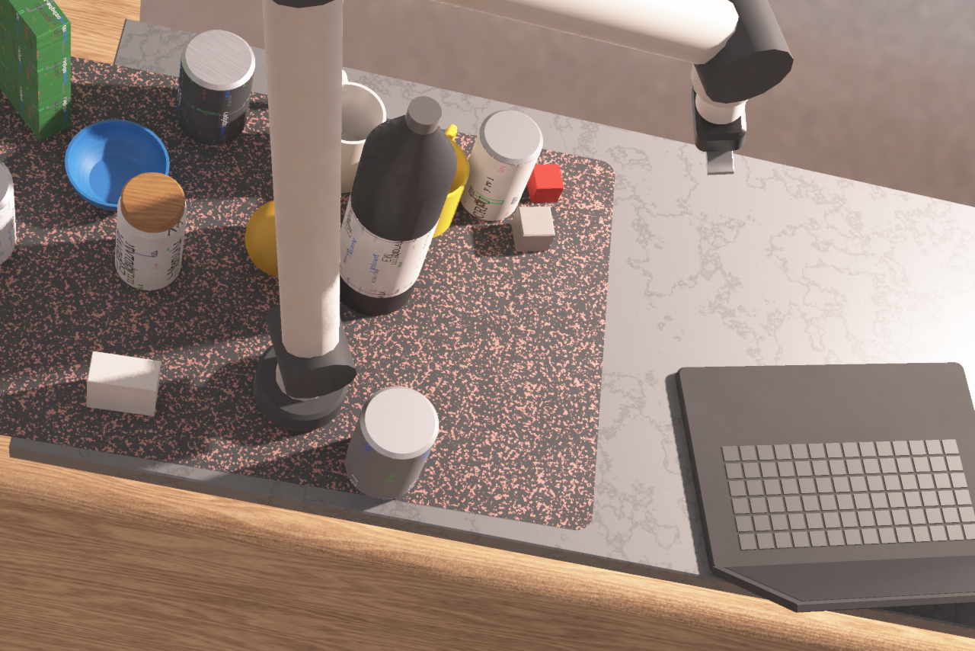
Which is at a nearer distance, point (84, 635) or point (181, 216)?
point (181, 216)

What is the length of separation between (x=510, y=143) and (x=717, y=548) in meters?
0.455

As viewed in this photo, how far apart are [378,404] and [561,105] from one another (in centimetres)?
69.9

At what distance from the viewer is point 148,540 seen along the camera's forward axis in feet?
8.275

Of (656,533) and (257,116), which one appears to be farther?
(257,116)

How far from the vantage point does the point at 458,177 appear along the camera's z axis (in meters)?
1.821

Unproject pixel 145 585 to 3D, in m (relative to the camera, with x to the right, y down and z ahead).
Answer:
(-0.488, 0.372, 2.492)

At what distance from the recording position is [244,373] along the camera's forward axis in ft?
5.647

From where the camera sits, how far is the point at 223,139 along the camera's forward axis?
1.821m

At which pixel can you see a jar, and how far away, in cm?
(150, 231), 163.6 cm

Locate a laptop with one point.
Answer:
[835, 481]

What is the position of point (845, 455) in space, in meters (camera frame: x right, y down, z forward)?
(0.372, 0.135, 1.808)

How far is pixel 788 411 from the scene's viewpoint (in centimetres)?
181.9

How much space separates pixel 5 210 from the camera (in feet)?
5.379

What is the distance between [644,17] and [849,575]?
0.672m

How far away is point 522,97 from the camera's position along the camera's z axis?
218.3 cm

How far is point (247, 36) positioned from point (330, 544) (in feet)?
2.654

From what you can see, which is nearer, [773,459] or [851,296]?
[773,459]

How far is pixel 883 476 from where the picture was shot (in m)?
1.806
